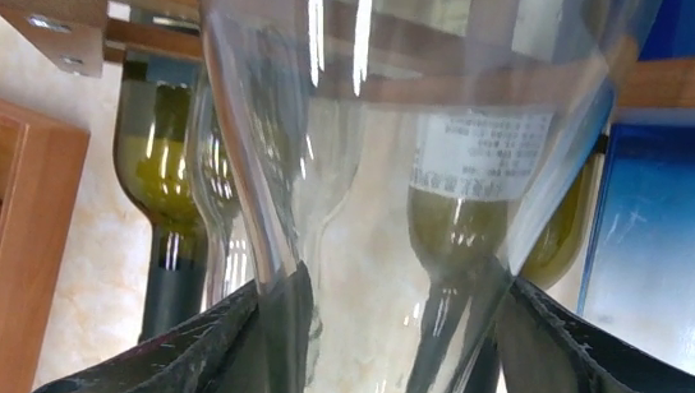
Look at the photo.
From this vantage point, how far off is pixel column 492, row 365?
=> about 22.2 cm
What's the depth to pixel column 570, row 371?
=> about 8.1 cm
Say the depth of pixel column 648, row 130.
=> about 13.9 cm
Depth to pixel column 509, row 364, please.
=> about 12.5 cm
